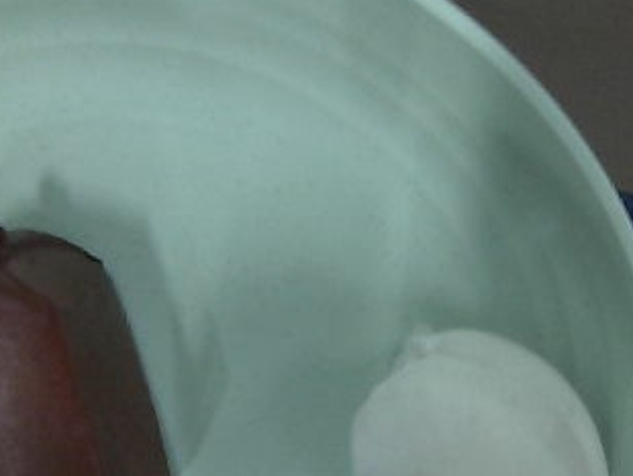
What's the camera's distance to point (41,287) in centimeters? Point (41,287) sits about 15.4 centimetres away.
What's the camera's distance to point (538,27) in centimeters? Point (538,27) sits about 17.0 centimetres away.
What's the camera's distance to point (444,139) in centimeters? Point (444,139) sits about 16.4 centimetres away.
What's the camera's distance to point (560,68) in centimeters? Point (560,68) sits about 17.2 centimetres away.
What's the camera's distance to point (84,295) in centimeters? Point (84,295) sits about 16.3 centimetres away.
